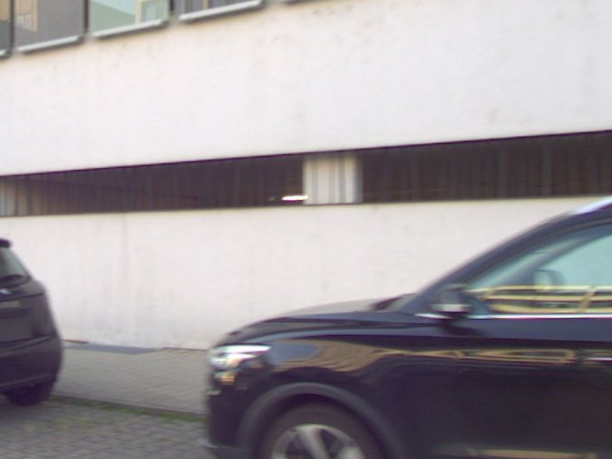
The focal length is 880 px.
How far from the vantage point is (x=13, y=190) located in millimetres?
12774

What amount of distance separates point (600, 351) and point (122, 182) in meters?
10.3

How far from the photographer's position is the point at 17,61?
39.8ft

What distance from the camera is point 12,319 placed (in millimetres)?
6503

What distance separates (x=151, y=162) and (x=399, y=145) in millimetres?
3178

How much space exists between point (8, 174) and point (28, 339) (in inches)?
242

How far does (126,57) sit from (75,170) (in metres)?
1.62

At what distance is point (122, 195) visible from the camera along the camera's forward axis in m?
15.3

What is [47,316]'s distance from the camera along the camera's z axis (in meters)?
6.86

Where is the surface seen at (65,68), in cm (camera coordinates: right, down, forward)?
(-328, -217, 1171)

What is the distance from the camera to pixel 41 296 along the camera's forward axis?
22.3 feet

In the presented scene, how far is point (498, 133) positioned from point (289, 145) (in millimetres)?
2248

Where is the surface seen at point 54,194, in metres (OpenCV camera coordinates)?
(-4.00, -0.56, 13.60)

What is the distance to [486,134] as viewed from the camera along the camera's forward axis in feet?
30.7

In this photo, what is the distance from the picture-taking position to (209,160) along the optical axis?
10735 millimetres

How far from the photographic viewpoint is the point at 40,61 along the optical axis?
11.9 meters

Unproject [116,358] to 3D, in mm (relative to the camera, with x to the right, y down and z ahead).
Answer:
(-2171, 1444, 9913)

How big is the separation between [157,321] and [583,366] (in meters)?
7.72
